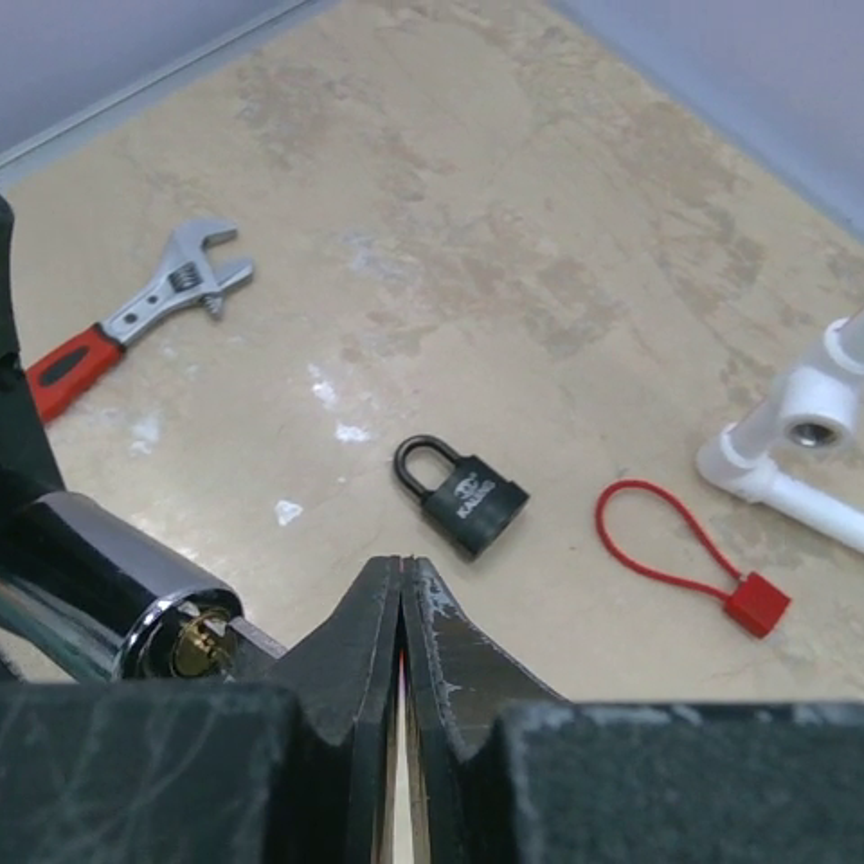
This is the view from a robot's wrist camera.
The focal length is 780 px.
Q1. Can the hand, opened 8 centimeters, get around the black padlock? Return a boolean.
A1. true

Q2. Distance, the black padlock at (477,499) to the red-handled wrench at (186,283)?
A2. ~25.8 centimeters

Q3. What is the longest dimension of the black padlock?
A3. ~8.9 centimeters

